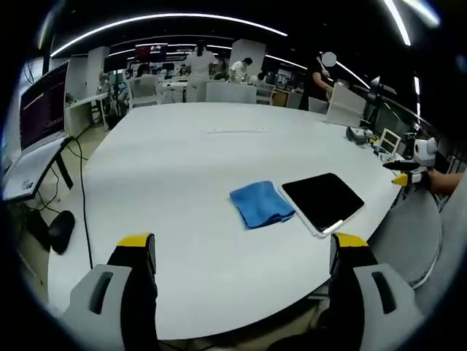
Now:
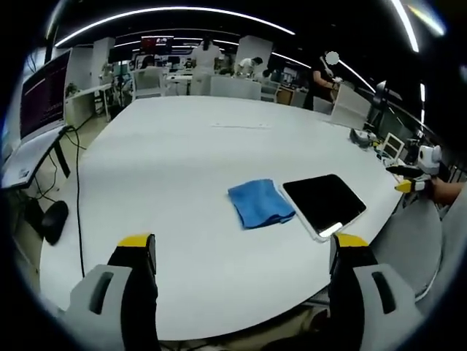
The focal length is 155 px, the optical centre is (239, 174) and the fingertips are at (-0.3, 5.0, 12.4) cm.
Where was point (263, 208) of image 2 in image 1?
[263, 209]
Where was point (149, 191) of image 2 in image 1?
[152, 198]
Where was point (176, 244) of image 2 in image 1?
[181, 247]
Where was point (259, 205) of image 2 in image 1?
[260, 206]
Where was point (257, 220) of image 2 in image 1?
[259, 220]
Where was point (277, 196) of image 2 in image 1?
[277, 196]
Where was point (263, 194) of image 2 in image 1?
[263, 195]
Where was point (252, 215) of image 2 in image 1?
[253, 216]
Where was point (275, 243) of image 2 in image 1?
[277, 241]
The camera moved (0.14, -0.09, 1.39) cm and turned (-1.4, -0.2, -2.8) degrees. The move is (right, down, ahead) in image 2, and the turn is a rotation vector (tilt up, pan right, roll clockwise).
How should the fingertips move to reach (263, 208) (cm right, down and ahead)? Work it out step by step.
Match in image 1: (263, 209)
Lens distortion: small
With the camera's turn undone = (263, 209) rotated by (1.4, 0.2, 2.8) degrees = (262, 206)
Shift in y = 206 − 208 = -2 px, too small to triangulate
Depth by eye ≈ 27.8 cm
Right of the camera ≈ 4.4 cm
Down from the camera ≈ 6.3 cm
Offset = (right, down, depth) − fingertips = (4.4, 6.3, 27.8) − (-0.3, 5.0, 12.4) = (4.7, 1.3, 15.4) cm
Is that point where the fingertips would close? no
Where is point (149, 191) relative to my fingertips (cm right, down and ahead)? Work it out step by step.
Match in image 1: (152, 198)
Lens distortion: too large to triangulate
Depth by eye ≈ 27.9 cm
Right of the camera ≈ -18.6 cm
Down from the camera ≈ 3.6 cm
Offset = (right, down, depth) − fingertips = (-18.6, 3.6, 27.9) − (-0.3, 5.0, 12.4) = (-18.3, -1.4, 15.5) cm
Is that point where the fingertips would close? no
